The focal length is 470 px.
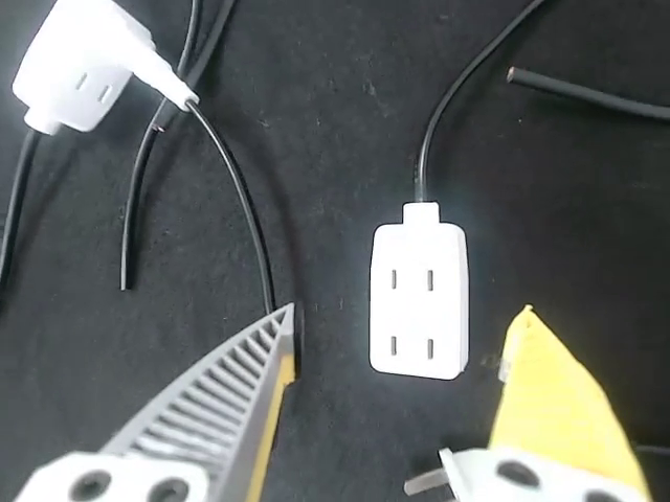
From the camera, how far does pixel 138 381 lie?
0.189 m

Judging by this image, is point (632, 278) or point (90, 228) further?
point (90, 228)

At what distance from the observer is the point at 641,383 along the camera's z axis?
161 mm

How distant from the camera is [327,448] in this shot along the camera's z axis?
17.6 cm

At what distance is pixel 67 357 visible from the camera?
0.638 feet

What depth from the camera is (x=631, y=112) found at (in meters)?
0.165

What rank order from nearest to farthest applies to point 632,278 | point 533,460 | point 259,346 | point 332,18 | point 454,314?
point 533,460
point 259,346
point 454,314
point 632,278
point 332,18

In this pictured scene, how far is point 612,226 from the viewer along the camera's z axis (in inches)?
6.49

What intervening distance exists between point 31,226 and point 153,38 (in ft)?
0.306

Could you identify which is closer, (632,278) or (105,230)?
(632,278)

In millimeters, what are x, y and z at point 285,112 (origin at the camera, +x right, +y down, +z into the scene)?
(-15, -52, 185)

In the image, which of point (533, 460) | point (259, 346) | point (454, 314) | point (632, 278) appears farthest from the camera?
point (632, 278)

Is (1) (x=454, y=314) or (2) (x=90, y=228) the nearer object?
(1) (x=454, y=314)

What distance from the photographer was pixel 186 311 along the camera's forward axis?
18.7 cm

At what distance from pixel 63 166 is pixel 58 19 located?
2.23 inches

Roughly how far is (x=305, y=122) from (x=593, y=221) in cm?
10.9

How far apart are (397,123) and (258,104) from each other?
5.5 centimetres

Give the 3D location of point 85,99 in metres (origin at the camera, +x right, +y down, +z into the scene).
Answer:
(-0.092, -0.056, 0.185)

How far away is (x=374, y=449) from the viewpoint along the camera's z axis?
0.173m

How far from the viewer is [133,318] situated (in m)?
0.191

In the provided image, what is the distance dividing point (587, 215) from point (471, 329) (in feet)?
0.185

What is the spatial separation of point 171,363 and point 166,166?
0.078 meters

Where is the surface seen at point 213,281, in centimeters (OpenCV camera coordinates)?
(-4.3, 1.4, 18.6)
